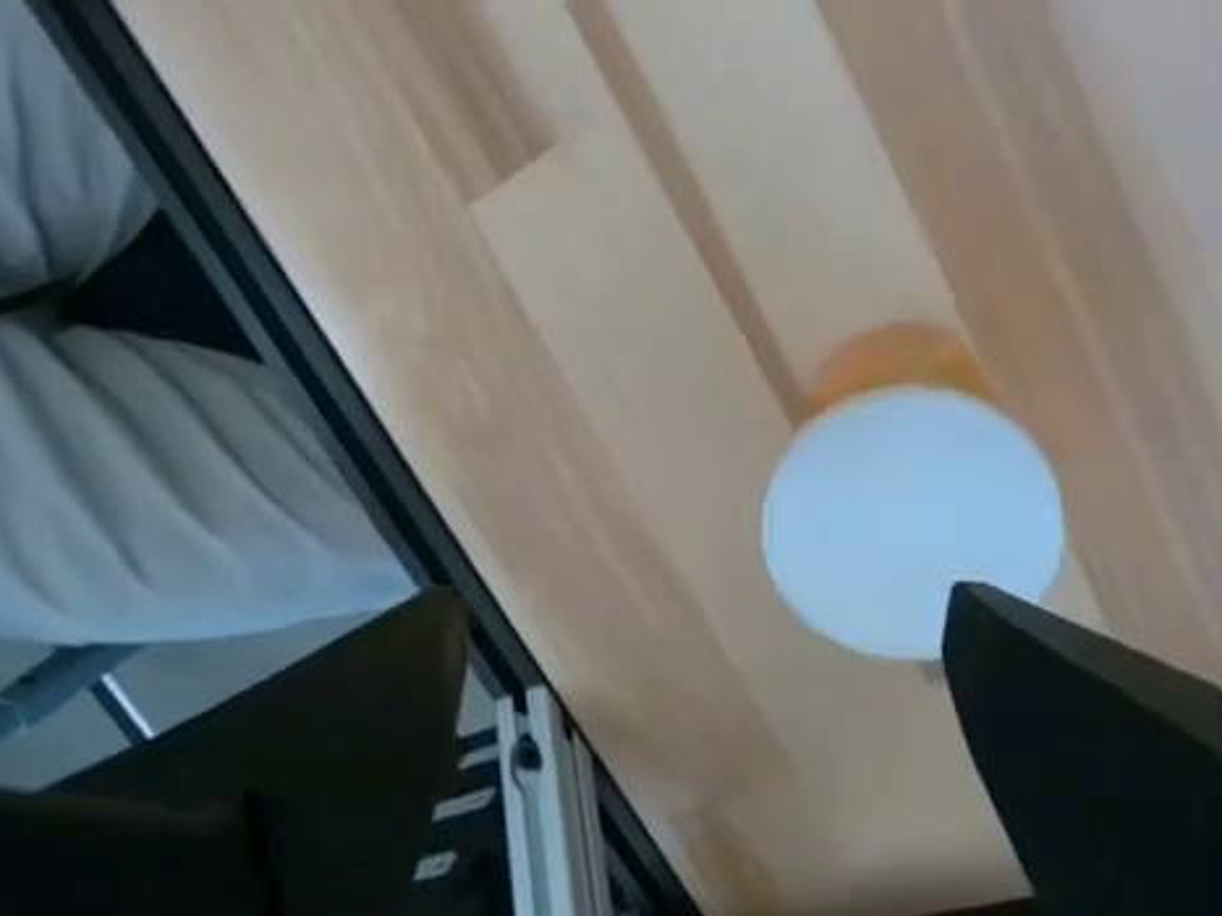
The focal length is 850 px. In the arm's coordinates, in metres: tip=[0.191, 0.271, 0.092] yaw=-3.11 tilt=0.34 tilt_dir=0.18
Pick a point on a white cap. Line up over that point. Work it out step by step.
White cap: pixel (948, 561)
Spot straight below the gripper: (760, 518)
Error right in the picture ~ 0.029 m
Error up in the picture ~ -0.004 m
Picture right, in the arm's axes = (cos(yaw), sin(yaw)) = (cos(-3.11), sin(-3.11)) = (-1.000, -0.032)
Picture up, in the arm's axes = (-sin(yaw), cos(yaw)) = (0.032, -1.000)
Move = error right * picture right + error up * picture up = 0.029 * (-1.000, -0.032) + (-0.004) * (0.032, -1.000) = (-0.029, 0.003) m
Goal = tip + move = (0.191, 0.271) + (-0.029, 0.003) = (0.162, 0.274) m
Distance to move = sqrt((-0.029)**2 + 0.003**2) = 0.029 m
Already lined up (within 0.02 m)? 0.029 >= 0.02, so no
